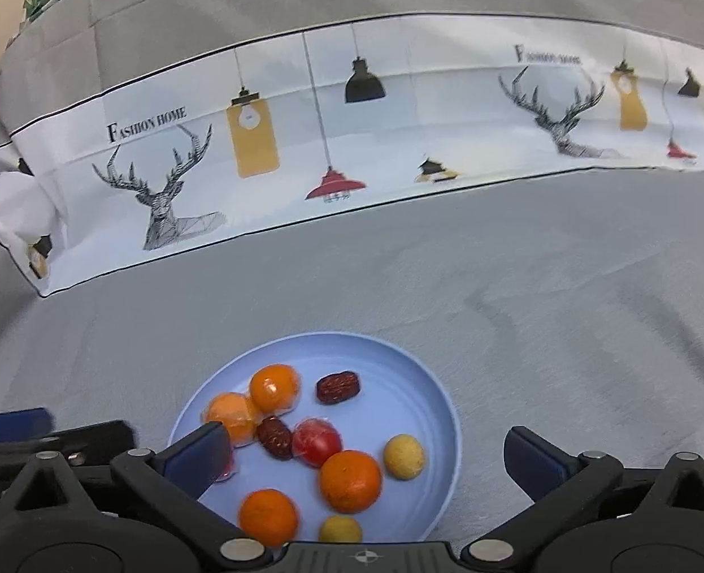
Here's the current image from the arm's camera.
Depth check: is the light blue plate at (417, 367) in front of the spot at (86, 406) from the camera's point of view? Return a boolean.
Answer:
True
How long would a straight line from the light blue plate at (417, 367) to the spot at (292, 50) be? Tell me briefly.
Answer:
About 0.482 m.
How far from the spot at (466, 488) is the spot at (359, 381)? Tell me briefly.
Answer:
Around 0.110 m.
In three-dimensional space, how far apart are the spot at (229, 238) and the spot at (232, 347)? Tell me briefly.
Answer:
Roughly 0.196 m in a straight line.
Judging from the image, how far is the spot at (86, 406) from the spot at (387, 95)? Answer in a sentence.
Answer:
The distance is about 0.544 m.
